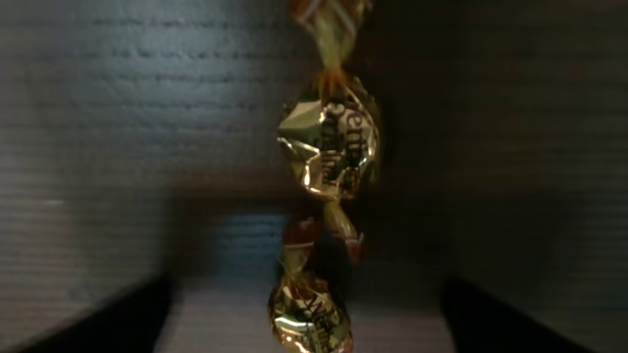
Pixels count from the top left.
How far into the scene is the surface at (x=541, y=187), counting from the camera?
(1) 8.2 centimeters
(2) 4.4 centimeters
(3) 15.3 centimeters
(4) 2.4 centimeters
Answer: (1)
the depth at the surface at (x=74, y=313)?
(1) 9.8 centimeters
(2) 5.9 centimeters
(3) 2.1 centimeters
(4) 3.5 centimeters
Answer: (1)
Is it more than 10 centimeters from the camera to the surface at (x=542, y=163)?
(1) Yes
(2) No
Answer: (2)
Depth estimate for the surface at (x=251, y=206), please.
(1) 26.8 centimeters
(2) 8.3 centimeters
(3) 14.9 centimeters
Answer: (2)
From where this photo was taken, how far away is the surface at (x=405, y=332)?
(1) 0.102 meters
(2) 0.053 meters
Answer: (1)
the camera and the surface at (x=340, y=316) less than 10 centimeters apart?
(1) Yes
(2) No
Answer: (1)
